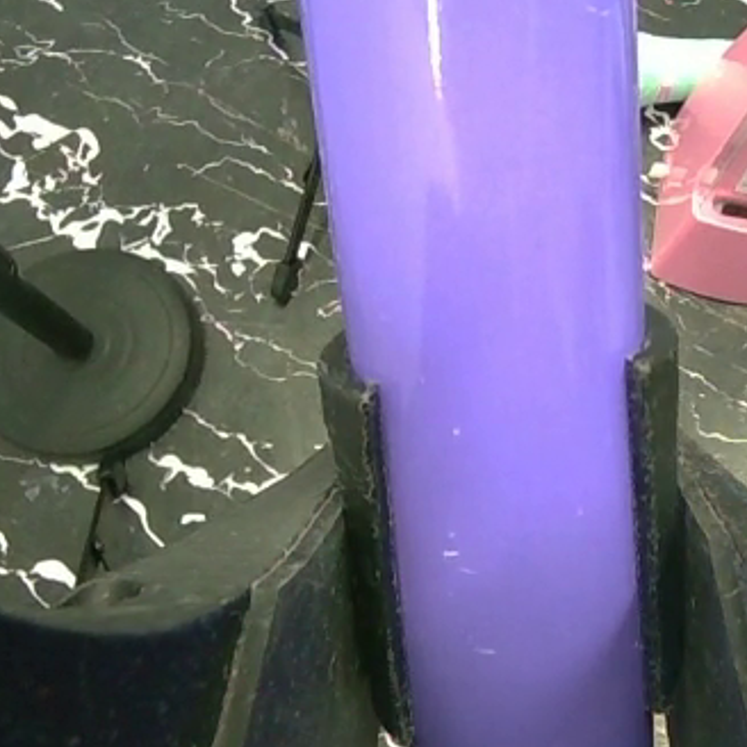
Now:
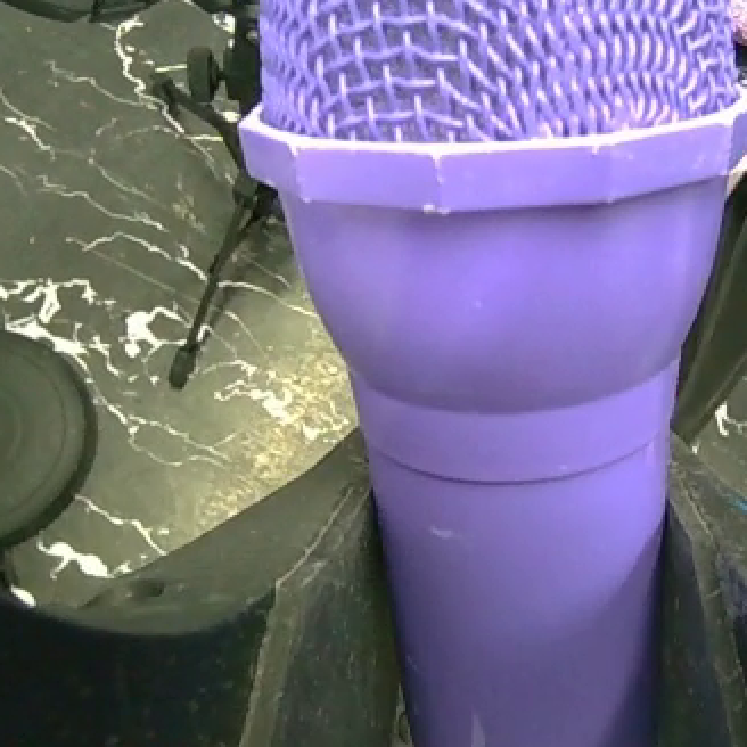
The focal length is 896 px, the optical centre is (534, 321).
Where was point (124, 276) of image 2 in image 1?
[231, 199]
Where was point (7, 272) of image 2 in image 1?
[124, 198]
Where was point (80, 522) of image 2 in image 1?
[189, 435]
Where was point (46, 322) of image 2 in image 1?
[158, 244]
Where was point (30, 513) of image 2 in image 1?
[138, 422]
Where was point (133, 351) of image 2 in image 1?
[239, 270]
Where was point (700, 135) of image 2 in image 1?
out of view
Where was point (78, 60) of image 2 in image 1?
out of view
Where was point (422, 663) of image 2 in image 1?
moved
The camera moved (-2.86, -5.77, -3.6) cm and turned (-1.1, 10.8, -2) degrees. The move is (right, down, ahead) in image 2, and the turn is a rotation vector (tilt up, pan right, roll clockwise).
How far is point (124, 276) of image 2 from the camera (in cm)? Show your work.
Match in image 1: (231, 199)
Lens distortion: small
Corrected for the turn = (231, 199) rotated by (1.1, -10.8, 2) degrees = (31, 155)
Parallax in y = 155 - 276 = -121 px
Pixels from centre = 155 - 321 = -166 px
Depth = (focal length * move down - pixels from centre * move ahead) / parallax = (896 * (-5.77) - (-166) * (-3.6)) / (-121) = (-5169.92 - 597.6) / (-121) = -5767.52 / (-121) = 47.7 cm
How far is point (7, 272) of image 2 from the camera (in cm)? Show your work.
Match in image 1: (124, 198)
Lens distortion: small
Corrected for the turn = (124, 198) rotated by (1.1, -10.8, 2) degrees = (-99, 146)
Parallax in y = 146 - 272 = -126 px
Pixels from centre = 146 - 321 = -175 px
Depth = (focal length * move down - pixels from centre * move ahead) / parallax = (896 * (-5.77) - (-175) * (-3.6)) / (-126) = (-5169.92 - 630) / (-126) = -5799.92 / (-126) = 46.0 cm
